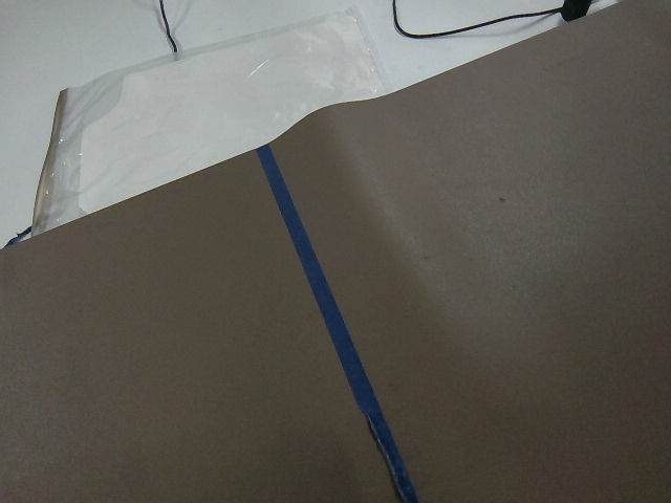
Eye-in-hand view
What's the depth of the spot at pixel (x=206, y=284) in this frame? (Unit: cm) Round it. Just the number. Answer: 30
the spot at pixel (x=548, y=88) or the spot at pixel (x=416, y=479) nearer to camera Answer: spot at pixel (x=416, y=479)
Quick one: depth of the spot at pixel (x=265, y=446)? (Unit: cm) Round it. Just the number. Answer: 24
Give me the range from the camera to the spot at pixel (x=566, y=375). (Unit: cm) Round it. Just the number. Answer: 24
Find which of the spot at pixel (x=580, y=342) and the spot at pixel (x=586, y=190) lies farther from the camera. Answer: spot at pixel (x=586, y=190)
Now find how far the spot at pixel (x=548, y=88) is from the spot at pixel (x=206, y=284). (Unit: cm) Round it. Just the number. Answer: 26
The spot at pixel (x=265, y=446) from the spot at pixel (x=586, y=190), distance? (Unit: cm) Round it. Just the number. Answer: 23
